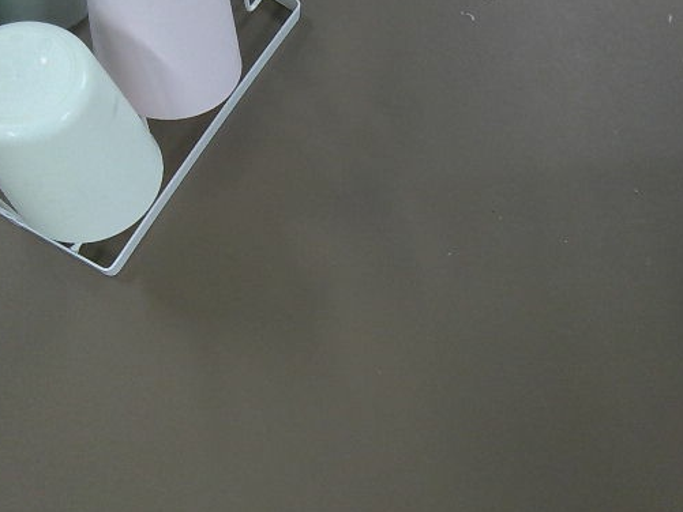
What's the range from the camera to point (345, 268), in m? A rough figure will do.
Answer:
0.41 meters
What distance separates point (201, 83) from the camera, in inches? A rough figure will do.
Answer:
12 inches
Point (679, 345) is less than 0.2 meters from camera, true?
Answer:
No
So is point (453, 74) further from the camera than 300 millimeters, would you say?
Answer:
Yes
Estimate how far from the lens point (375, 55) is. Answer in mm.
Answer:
449 millimeters
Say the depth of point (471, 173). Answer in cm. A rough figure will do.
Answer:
44 centimeters
